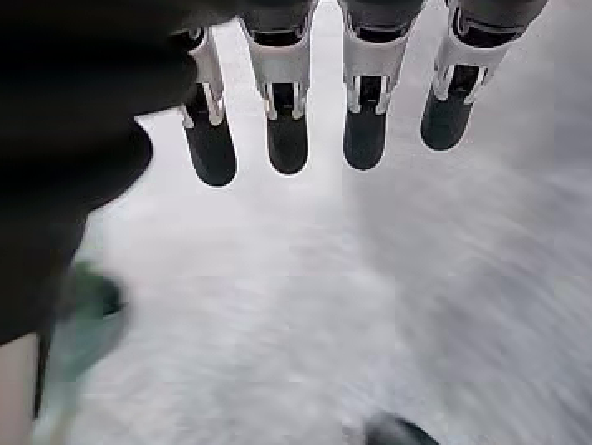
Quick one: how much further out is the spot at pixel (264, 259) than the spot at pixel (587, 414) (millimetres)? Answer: approx. 149 millimeters
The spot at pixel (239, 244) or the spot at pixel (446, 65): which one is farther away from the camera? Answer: the spot at pixel (239, 244)
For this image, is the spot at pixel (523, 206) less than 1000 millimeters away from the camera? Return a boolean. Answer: true
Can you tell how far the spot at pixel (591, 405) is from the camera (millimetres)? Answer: approx. 569 millimeters
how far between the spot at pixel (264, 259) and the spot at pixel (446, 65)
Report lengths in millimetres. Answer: approx. 577 millimeters
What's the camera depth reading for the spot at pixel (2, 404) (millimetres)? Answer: approx. 61 millimeters
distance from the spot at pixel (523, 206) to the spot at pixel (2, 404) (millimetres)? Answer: approx. 715 millimeters
